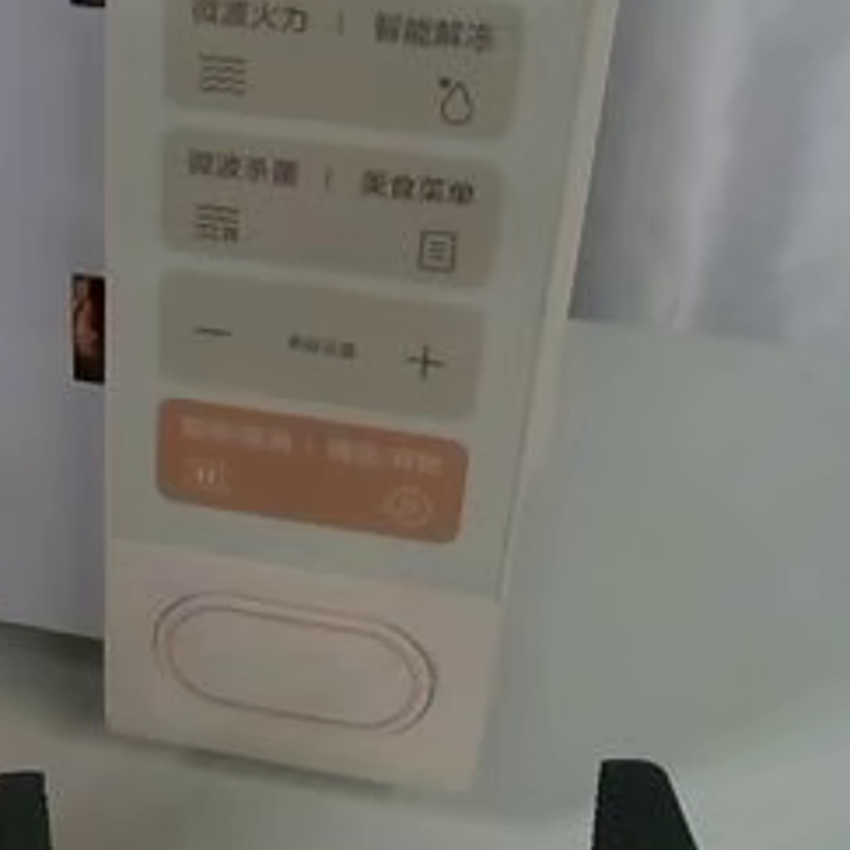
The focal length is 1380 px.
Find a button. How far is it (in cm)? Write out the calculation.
Location: (278, 659)
Edge pixels: (154, 639), (430, 685)
Apparent size = √((430 − 154)² + (685 − 639)²) = 280 px
Physical size ≈ 5.7 cm
Depth = focal length × physical size ÷ apparent size = 1380 × 5.7 ÷ 280 = 28.1 cm
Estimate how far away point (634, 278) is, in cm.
61.7
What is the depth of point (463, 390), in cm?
24.6
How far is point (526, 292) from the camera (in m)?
0.235
